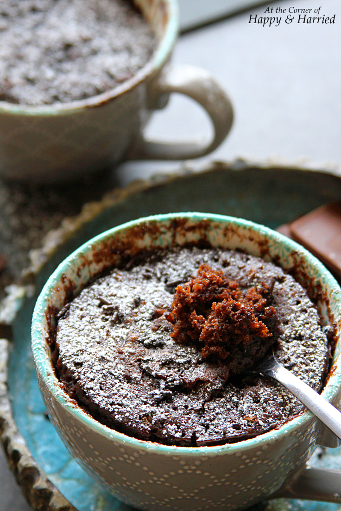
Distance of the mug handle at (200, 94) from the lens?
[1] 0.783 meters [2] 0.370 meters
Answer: 2
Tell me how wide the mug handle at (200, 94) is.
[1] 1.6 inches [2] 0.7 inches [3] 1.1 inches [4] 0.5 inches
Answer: 1
